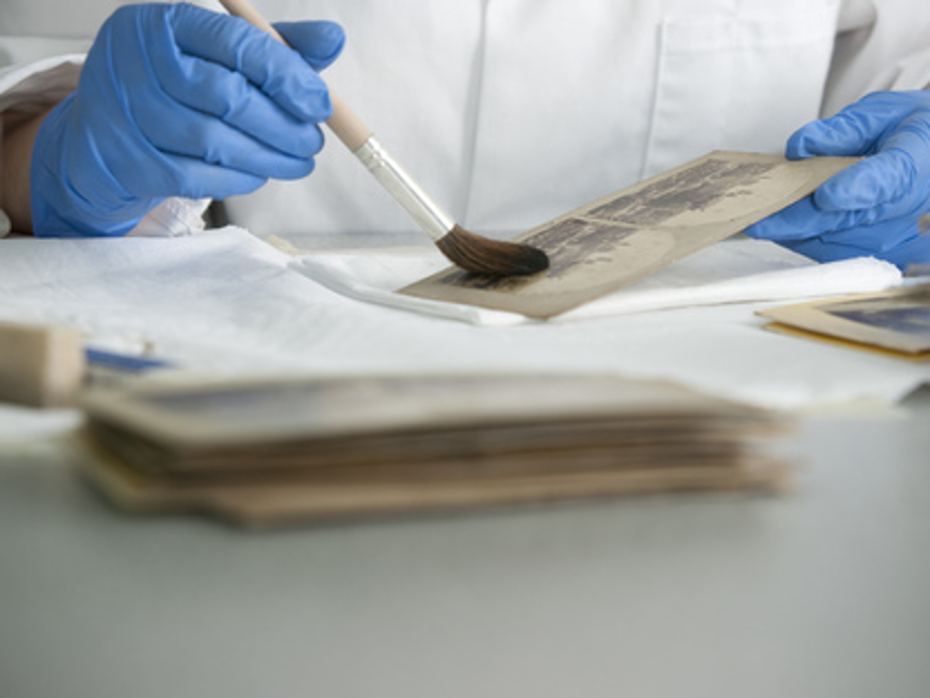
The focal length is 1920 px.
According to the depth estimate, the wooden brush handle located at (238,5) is 83 cm from the camera.
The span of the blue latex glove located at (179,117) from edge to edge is 9 cm.
